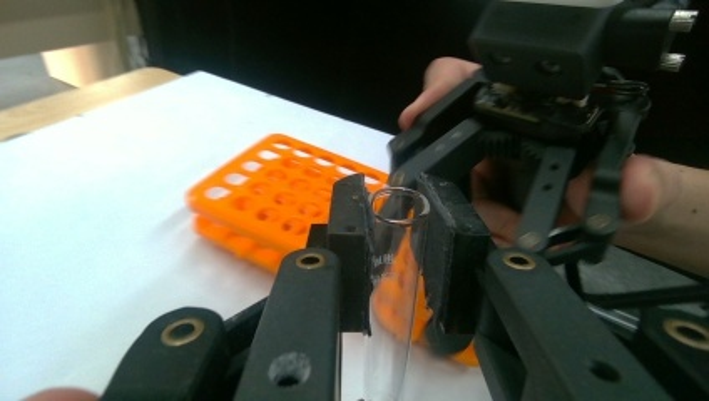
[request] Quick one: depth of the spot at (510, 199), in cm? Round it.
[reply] 18 centimetres.
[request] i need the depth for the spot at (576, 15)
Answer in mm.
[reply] 119 millimetres.
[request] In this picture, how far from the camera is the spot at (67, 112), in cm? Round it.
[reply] 44 centimetres.
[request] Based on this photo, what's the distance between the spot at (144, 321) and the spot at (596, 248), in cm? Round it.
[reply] 25 centimetres.
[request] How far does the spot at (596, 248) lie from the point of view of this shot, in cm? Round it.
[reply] 13 centimetres.
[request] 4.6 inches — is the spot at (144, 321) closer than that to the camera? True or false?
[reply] False.
